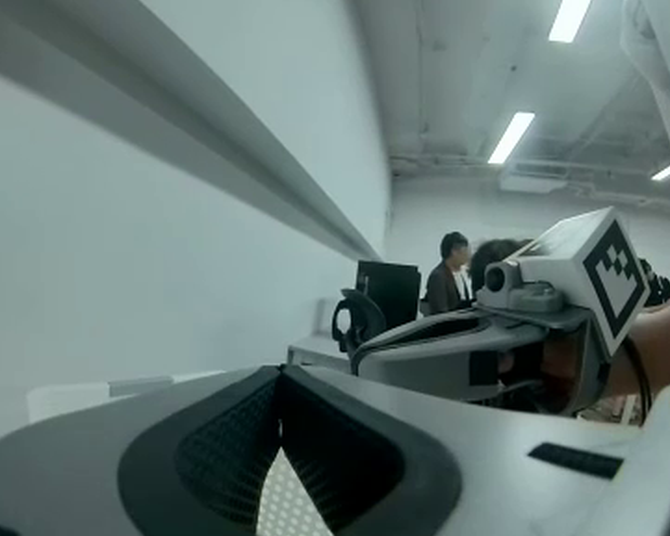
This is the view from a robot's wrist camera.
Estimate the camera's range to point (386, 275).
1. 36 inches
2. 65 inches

2

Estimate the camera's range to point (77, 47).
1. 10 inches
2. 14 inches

1

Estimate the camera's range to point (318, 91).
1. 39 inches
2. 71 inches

1

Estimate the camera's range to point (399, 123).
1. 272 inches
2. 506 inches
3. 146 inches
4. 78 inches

3

